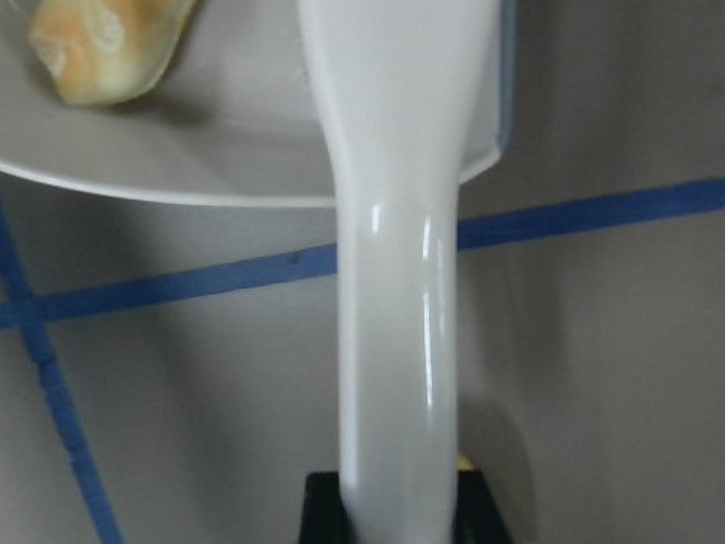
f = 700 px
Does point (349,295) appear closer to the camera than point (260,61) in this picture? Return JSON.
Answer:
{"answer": true}
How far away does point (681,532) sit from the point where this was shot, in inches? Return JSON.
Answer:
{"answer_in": 9.7}
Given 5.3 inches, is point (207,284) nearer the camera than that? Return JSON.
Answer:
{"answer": false}
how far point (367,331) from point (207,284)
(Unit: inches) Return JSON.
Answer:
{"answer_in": 4.1}
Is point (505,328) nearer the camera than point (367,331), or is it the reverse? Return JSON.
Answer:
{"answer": "point (367,331)"}
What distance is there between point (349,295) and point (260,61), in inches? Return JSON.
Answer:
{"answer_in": 3.7}
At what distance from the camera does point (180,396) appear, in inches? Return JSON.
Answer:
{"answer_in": 9.8}
